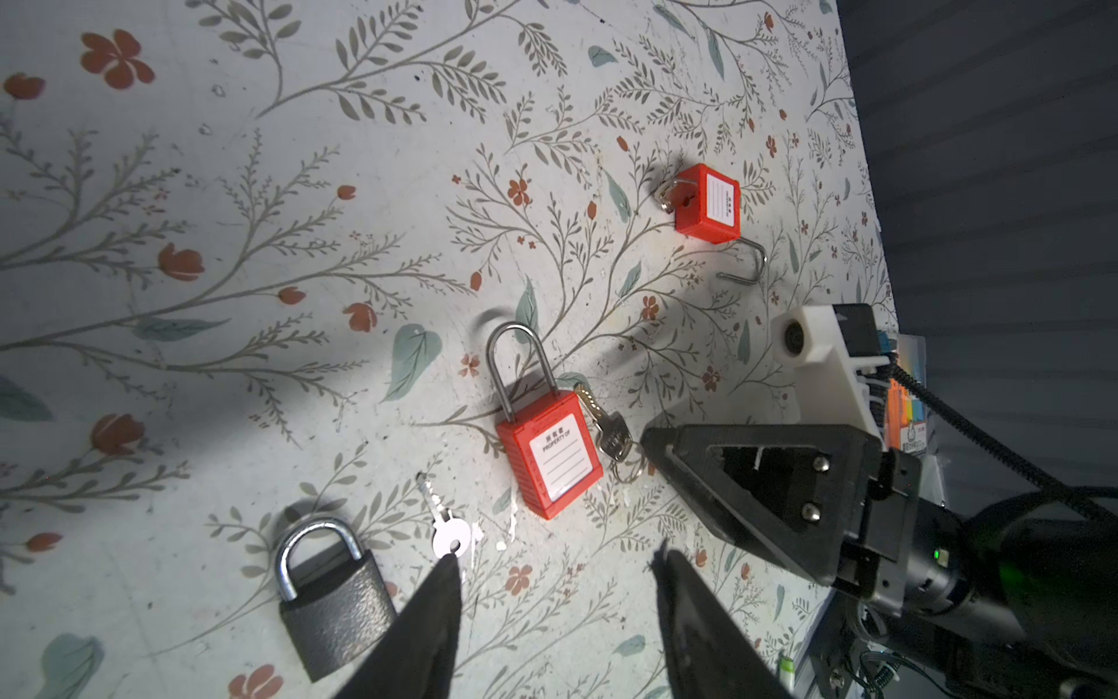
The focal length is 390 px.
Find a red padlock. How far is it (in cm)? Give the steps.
Position in the image: (545, 435)
Edges: (497, 433), (579, 400)
Size in pixels = √((579 − 497)² + (433 − 400)²) = 88 px
Real size ≈ 4.2 cm
Depth = focal length × real size / size in pixels = 390 × 4.2 / 88 = 18.6 cm
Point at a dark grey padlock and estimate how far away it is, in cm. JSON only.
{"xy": [335, 615], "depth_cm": 14.1}
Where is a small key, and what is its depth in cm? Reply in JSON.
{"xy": [452, 540], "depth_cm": 17.8}
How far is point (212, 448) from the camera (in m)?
0.133
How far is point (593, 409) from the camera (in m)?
0.224
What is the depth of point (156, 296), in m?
0.127
